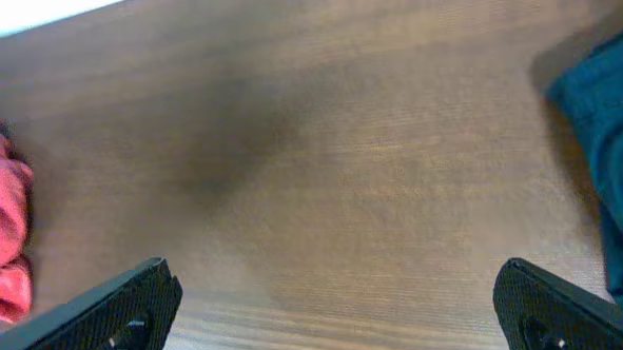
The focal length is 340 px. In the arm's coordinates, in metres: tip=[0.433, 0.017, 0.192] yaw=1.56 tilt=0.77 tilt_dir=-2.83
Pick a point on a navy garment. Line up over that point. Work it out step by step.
Navy garment: at (612, 94)
Going straight down, the gripper lands at: (407, 299)
Offset right in the image ≈ 0.147 m
Offset up in the image ≈ 0.131 m
Image right, in the arm's axes = (cos(yaw), sin(yaw)) = (cos(1.56), sin(1.56)) = (0.011, 1.000)
Image up, in the arm's axes = (-sin(yaw), cos(yaw)) = (-1.000, 0.011)
Move = offset right × image right + offset up × image up = 0.147 × (0.011, 1.000) + 0.131 × (-1.000, 0.011) = (-0.129, 0.148) m
Target = tip + move = (0.433, 0.017) + (-0.129, 0.148) = (0.304, 0.165) m
Length of the move = √((-0.129)² + 0.148²) = 0.196 m
Lined up to begin with (within 0.02 m)? 0.196 ≥ 0.02, so no
